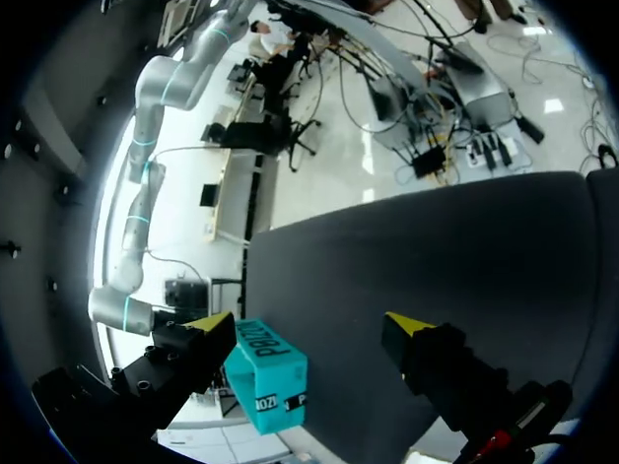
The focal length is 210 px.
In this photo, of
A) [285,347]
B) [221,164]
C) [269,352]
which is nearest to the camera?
[269,352]

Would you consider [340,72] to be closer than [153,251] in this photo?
Yes

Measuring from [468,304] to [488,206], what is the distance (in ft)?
0.469

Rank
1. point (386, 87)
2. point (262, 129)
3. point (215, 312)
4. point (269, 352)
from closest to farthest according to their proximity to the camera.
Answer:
point (269, 352) → point (386, 87) → point (262, 129) → point (215, 312)

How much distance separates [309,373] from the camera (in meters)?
0.488

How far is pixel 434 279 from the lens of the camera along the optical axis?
276 millimetres

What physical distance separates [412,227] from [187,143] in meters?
3.550

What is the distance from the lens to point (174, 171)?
2628mm

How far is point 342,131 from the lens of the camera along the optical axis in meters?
1.749

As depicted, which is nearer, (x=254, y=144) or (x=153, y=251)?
(x=254, y=144)

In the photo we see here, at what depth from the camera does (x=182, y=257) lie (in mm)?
2609

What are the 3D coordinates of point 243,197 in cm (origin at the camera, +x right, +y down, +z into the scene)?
(-109.1, -57.8, 332.3)

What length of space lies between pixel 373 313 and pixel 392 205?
0.683 feet

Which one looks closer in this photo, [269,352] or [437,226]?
[437,226]

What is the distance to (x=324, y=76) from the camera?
2.213 m

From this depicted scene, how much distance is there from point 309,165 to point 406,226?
6.383ft

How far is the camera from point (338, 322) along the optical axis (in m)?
0.436

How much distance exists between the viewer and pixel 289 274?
2.130 ft

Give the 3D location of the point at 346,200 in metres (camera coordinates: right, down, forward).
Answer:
(0.287, -0.246, 1.593)

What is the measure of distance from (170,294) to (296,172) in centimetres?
226.1

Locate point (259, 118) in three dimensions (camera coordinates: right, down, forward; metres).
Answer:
(-0.893, -2.042, 3.279)

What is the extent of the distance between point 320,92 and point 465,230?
2.631 m

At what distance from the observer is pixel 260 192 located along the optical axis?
332.2 cm
